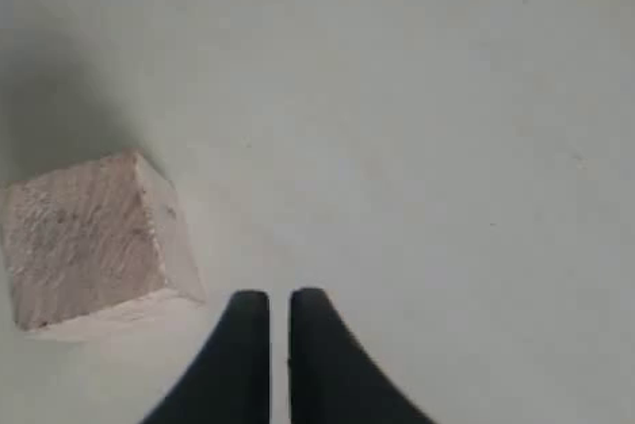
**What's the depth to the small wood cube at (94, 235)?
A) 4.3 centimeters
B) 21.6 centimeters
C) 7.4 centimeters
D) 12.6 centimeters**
B

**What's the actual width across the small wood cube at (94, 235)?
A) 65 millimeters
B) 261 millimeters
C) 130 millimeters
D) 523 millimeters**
A

